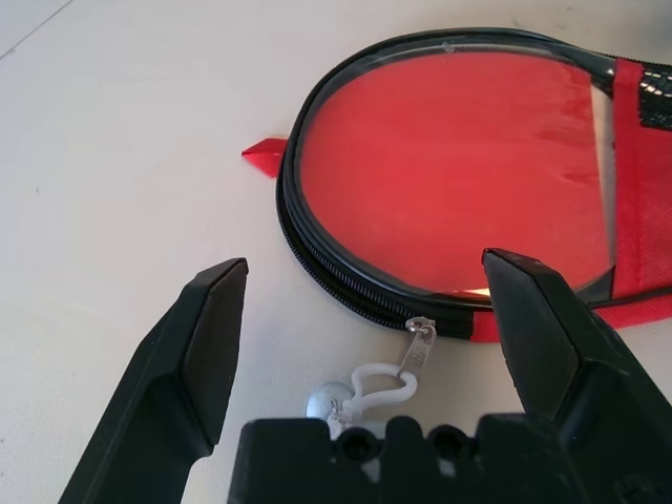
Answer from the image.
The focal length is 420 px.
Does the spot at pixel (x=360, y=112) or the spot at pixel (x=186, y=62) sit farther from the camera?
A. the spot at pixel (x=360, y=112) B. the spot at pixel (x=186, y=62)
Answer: B
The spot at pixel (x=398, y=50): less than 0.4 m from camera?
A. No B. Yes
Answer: B
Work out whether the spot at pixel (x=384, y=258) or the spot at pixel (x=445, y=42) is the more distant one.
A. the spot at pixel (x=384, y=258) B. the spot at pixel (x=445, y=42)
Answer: B
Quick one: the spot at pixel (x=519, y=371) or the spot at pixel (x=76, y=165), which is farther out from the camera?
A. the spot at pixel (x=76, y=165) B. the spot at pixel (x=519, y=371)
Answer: A
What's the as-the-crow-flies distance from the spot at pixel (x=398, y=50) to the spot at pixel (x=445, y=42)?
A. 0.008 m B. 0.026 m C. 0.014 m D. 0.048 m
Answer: B
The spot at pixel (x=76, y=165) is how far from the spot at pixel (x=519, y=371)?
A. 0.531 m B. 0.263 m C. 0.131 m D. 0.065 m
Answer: B
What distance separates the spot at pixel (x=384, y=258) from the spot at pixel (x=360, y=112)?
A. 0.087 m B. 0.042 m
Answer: A
